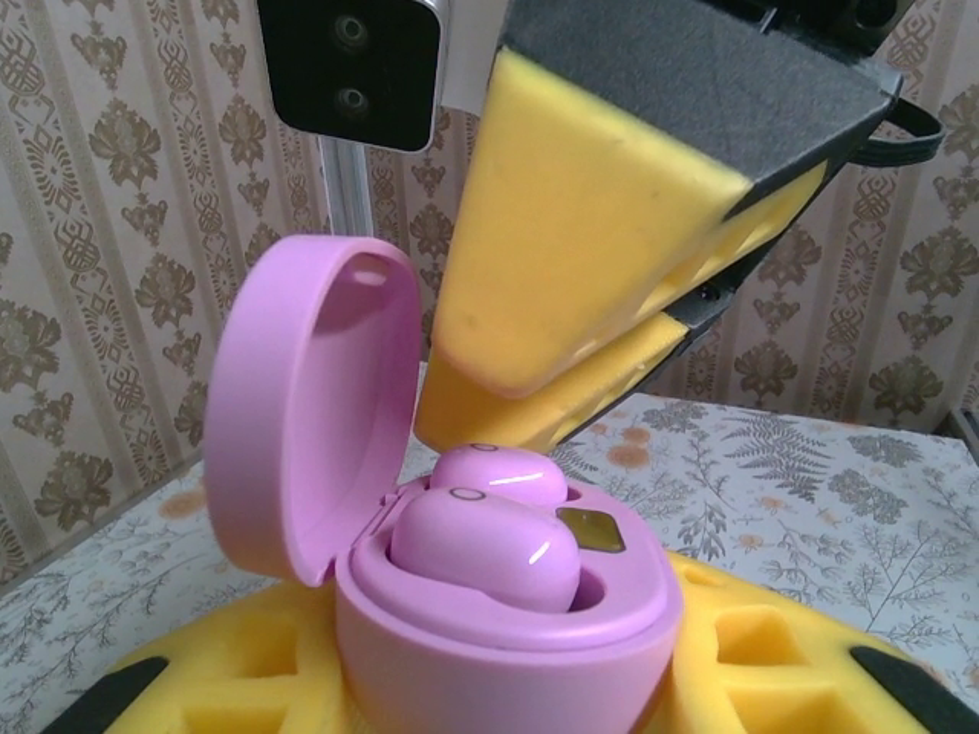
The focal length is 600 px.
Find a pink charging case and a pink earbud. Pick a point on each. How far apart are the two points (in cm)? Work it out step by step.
Pink charging case: at (344, 309), depth ≈ 8.2 cm
Pink earbud: at (461, 535), depth ≈ 6.5 cm
Gap across the image ≈ 3.1 cm
Depth gap = 8.2 - 6.5 = 1.7 cm
Distance = sqrt(gap across the image^2 + depth gap^2) = sqrt(3.1^2 + 1.7^2) = 3.5 cm
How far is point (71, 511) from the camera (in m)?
0.515
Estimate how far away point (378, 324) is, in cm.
9.2
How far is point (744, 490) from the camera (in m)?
0.522
